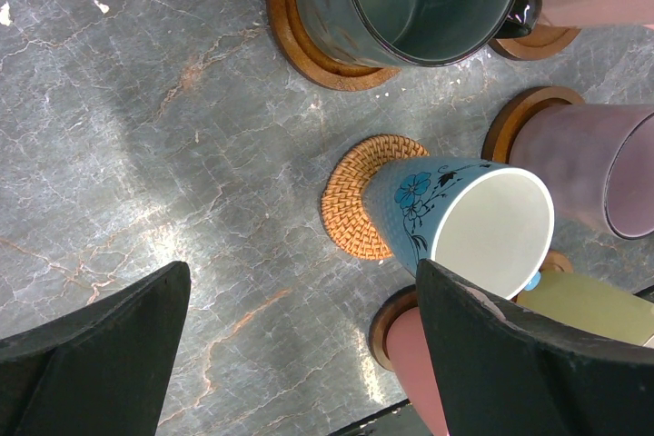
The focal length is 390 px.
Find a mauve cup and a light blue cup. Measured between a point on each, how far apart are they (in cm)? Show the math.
Mauve cup: pixel (603, 150), depth ≈ 24.5 cm
Light blue cup: pixel (493, 218), depth ≈ 23.2 cm
Offset in the image plane ≈ 8.7 cm
Depth offset = 24.5 - 23.2 = 1.3 cm
Straight-line distance = sqrt(offset in the image plane^2 + depth offset^2) = sqrt(8.7^2 + 1.3^2) = 8.8 cm
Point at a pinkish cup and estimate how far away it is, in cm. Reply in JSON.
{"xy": [405, 340], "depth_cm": 31.7}
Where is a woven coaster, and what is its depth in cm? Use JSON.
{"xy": [351, 231], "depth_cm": 30.2}
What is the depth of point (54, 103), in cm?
22.2
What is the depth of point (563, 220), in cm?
37.8
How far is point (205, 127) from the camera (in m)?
0.251
